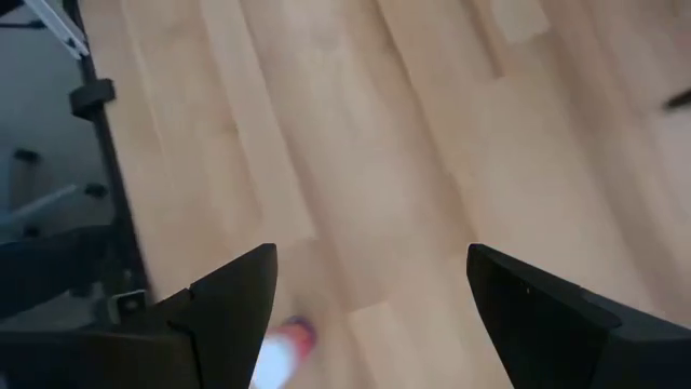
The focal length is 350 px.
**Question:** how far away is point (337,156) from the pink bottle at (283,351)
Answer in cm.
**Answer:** about 18.3 cm

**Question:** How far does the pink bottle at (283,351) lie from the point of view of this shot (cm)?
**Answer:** about 26.9 cm

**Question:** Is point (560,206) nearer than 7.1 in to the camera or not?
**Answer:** no

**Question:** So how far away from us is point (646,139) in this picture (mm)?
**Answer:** about 296 mm

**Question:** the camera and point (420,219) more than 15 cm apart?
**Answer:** yes

